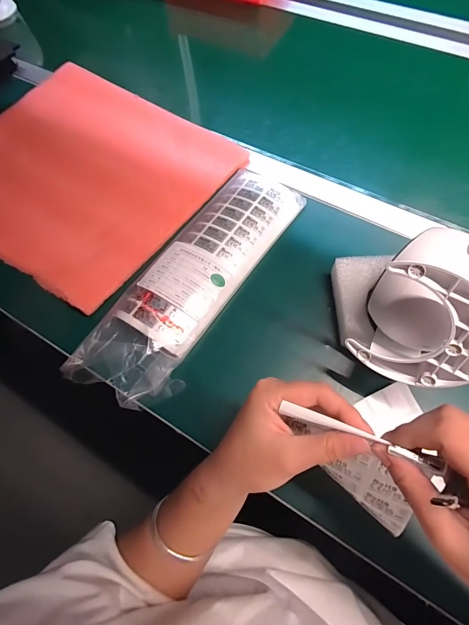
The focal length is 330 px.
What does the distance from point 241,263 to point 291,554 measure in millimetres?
337

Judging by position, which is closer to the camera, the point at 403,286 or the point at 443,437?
the point at 443,437

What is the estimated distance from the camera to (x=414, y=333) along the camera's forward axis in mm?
284

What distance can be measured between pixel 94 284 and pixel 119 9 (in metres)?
1.103

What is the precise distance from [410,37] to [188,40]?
627 mm

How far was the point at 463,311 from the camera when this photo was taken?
0.238 metres

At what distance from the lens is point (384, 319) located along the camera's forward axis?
303 millimetres

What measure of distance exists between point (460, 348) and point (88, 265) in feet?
1.328

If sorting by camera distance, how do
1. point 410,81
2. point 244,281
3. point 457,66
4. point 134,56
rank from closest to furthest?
point 244,281 → point 457,66 → point 410,81 → point 134,56

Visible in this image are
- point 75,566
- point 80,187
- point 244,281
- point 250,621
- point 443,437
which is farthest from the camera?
point 80,187

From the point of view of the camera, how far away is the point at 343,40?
2.207 feet

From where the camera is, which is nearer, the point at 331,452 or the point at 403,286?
the point at 331,452

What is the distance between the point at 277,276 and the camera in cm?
41.0

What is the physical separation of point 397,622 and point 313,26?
3.426 ft

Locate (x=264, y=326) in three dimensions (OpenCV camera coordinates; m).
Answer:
(0.038, 0.015, 0.390)

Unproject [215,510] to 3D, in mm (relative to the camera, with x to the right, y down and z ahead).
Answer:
(-12, 148, 259)

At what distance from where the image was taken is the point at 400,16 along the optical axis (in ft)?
2.121

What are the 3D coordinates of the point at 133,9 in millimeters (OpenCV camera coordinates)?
(-310, -948, 1017)

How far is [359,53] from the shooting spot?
2.193 feet

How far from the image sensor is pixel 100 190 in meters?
0.459

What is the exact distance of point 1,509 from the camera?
4.353 feet

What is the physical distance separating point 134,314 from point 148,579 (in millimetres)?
243

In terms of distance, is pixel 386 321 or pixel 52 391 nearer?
pixel 386 321
